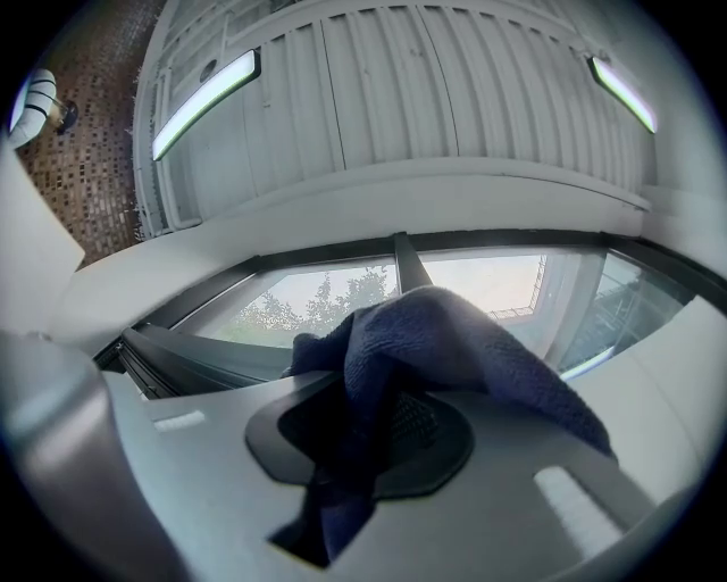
shallower of point (432, 165) and point (287, 274) ... Point (432, 165).
farther object (point (325, 171) | point (351, 181)) ... Point (325, 171).
measured distance point (324, 186) to point (432, 165) ... 61.9 cm.
point (324, 186) depth from viewpoint ... 89.7 cm.
point (351, 181) to point (404, 266) straight line ... 74.1 cm.
